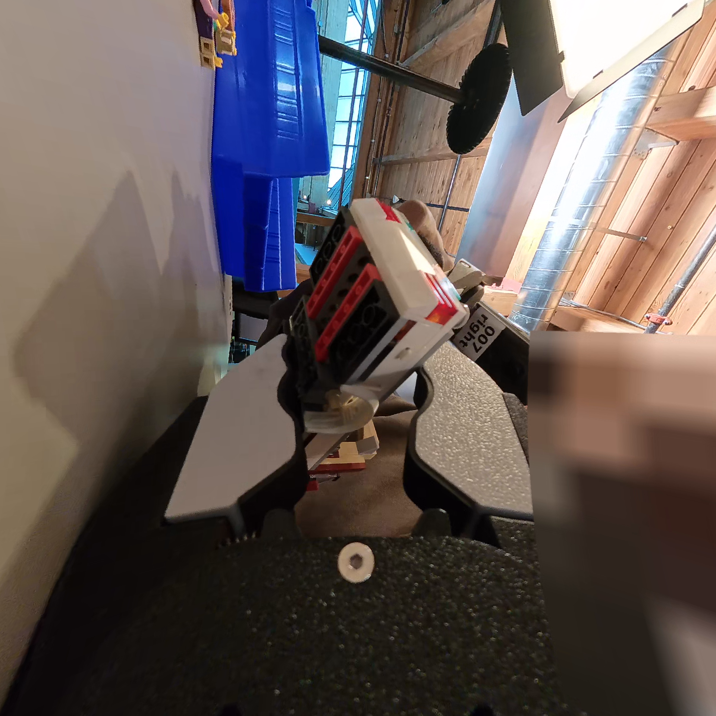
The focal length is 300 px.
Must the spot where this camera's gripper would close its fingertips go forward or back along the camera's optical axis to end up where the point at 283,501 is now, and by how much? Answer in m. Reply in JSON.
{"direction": "back", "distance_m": 0.072}

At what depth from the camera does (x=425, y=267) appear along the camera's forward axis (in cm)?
9.0

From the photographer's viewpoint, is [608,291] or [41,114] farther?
[608,291]

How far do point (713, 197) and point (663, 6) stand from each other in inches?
86.22

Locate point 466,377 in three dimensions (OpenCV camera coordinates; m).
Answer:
(0.036, 0.006, 0.098)

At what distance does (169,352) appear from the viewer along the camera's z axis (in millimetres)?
123

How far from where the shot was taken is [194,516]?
60 millimetres

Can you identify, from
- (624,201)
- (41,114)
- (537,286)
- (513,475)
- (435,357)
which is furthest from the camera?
(624,201)

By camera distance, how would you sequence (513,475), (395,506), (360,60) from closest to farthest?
(513,475) → (395,506) → (360,60)

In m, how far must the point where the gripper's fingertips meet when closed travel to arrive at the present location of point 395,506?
0.207

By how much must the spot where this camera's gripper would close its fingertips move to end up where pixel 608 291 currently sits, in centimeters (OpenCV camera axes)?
(190.9, -49.8, 214.6)

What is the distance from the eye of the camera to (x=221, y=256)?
15.11 inches

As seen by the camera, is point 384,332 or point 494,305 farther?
point 494,305

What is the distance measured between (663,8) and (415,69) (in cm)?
584.8

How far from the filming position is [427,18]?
14.759 feet

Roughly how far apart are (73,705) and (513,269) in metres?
2.810

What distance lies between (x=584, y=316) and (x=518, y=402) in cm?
255.6

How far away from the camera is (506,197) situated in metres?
2.158

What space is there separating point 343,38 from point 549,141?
15.505ft

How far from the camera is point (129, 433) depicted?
0.269ft

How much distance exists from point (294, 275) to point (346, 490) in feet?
1.097

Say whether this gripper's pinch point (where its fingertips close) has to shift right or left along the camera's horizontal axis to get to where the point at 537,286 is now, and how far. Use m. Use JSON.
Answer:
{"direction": "right", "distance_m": 1.155}

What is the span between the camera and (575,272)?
7.974 ft

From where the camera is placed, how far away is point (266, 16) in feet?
1.078

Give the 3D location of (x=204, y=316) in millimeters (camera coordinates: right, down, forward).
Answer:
(-116, -32, 228)

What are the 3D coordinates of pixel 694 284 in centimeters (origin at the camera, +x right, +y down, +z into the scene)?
(206.1, -44.9, 183.9)

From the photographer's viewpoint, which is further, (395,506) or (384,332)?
(395,506)
